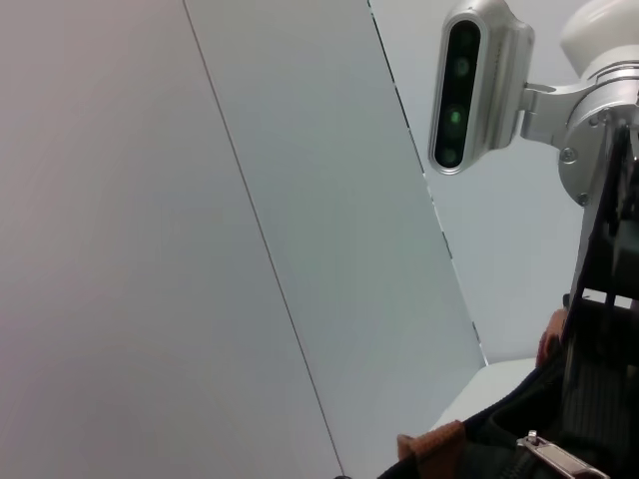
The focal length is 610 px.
camera-to-point at (291, 440) distance:
59.2 centimeters
the point at (24, 192) vs the point at (265, 170) nearer:
The point at (24, 192)
camera range to the point at (375, 317):
75.6 centimeters
